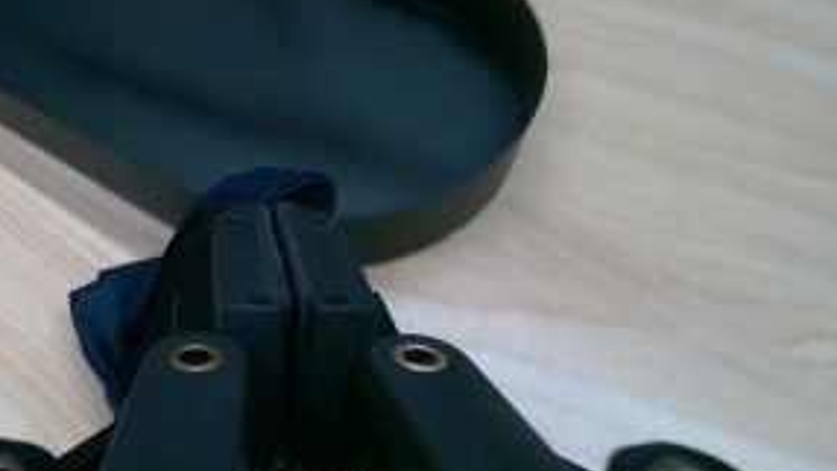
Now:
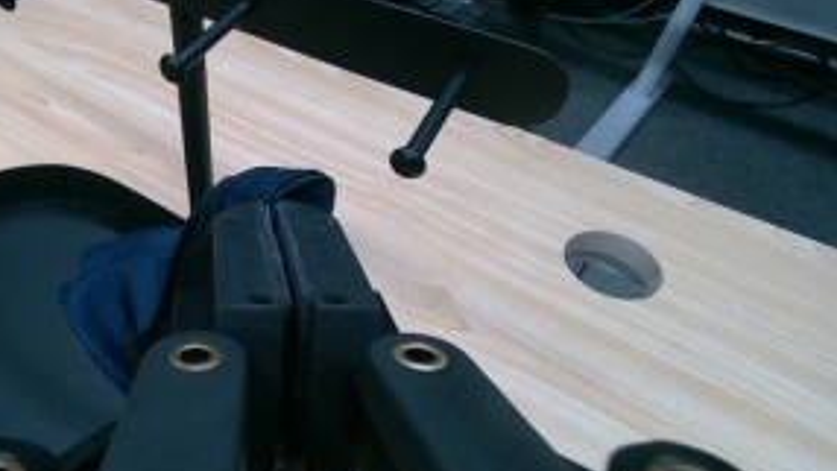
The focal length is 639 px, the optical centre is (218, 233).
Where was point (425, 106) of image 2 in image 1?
out of view
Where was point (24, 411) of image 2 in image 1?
[66, 82]
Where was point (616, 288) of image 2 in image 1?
out of view
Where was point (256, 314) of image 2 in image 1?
on the gripper
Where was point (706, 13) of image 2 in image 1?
out of view
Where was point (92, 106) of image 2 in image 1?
out of view
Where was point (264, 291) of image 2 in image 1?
on the gripper
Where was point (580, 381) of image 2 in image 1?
[703, 4]
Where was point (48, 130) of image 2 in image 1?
out of view
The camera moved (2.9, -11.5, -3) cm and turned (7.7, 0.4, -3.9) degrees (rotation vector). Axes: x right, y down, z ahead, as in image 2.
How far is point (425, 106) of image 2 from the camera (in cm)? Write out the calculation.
Match in image 1: out of view, so can't triangulate
Depth ≈ 45.0 cm
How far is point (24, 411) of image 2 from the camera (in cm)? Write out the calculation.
Match in image 1: (66, 82)
Lens distortion: small
Without the rotation = (66, 82) rotated by (-7.7, -0.4, 3.9) degrees = (72, 160)
Shift in y = 160 - 411 = -251 px
Pixels from centre = 160 - 233 = -73 px
Depth = (focal length × move down - pixels from centre × move ahead) / shift = (639 × (-11.5) - (-73) × (-3)) / (-251) = (-7348.5 - 219) / (-251) = -7567.5 / (-251) = 30.1 cm
